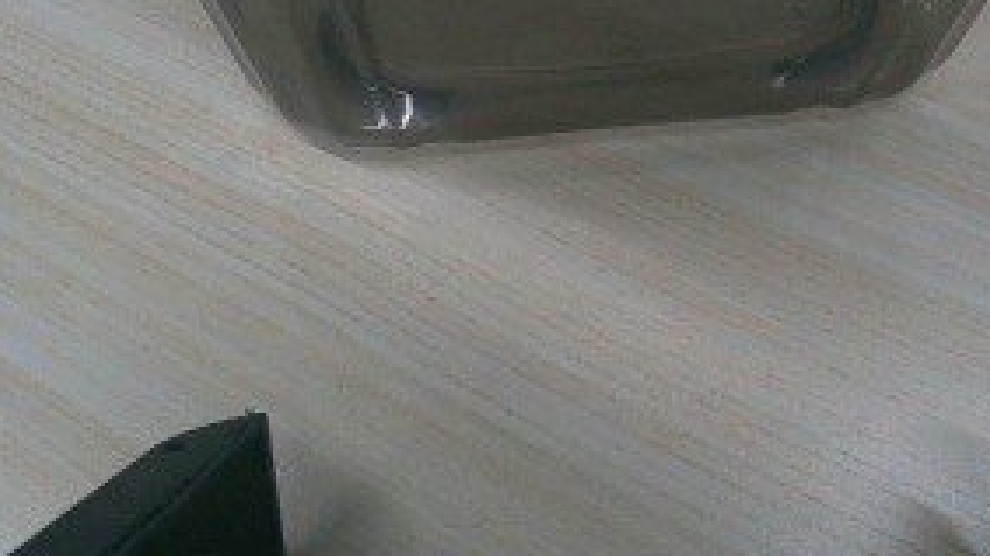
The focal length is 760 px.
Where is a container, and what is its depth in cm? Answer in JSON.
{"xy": [397, 57], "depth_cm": 11.0}
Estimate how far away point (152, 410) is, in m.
0.11
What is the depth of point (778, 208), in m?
0.12
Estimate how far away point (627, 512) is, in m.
0.10
